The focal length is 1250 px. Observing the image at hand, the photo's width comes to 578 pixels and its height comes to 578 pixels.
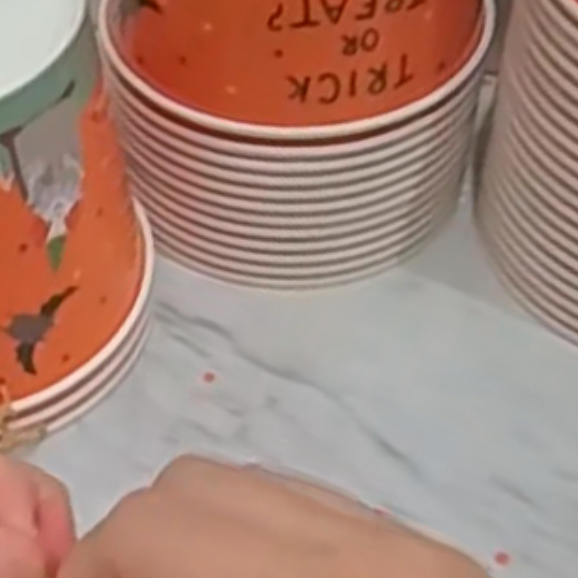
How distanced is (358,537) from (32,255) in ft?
0.743

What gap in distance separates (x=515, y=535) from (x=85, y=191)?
201 mm

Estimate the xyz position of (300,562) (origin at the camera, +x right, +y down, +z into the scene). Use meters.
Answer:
(0.002, 0.049, 0.232)

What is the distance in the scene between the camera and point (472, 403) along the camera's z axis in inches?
20.02

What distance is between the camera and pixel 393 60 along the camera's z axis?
18.78 inches

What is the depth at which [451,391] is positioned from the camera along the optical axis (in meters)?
0.511

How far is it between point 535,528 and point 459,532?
0.028 m

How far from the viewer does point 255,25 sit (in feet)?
1.502

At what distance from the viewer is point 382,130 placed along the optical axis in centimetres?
50.2

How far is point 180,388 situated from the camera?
1.685ft

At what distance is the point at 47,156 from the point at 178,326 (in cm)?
13.3

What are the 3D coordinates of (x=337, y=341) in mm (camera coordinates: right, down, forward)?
(19, 21, 528)

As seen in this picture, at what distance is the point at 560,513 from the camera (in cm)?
48.4

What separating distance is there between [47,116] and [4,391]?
11.4 centimetres

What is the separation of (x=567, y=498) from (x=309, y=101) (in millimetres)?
176

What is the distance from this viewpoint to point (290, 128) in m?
0.494

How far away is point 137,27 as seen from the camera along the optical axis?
491mm

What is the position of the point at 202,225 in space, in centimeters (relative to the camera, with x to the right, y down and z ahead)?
(-3.7, -2.7, 53.3)
